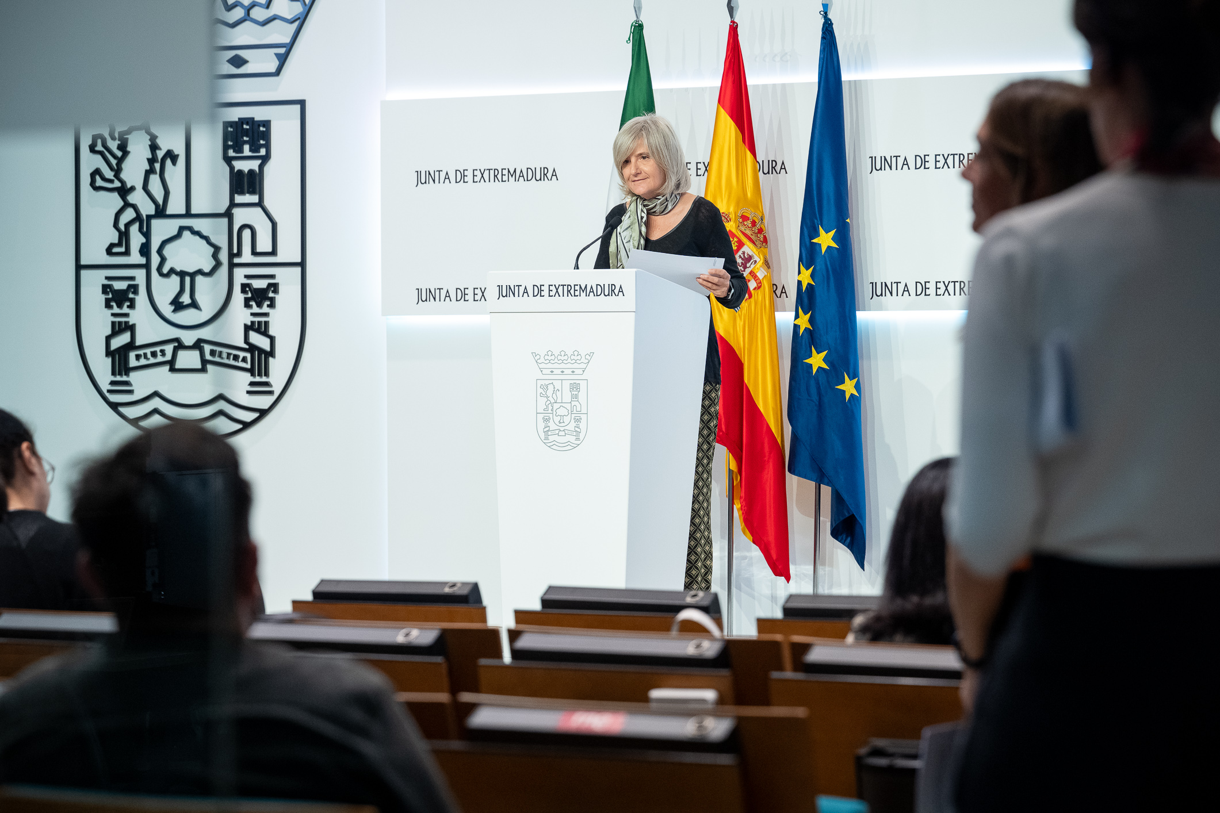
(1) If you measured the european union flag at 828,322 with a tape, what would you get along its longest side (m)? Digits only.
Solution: 1.56
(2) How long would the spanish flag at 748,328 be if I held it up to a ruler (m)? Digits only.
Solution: 1.54
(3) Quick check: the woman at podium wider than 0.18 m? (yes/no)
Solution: yes
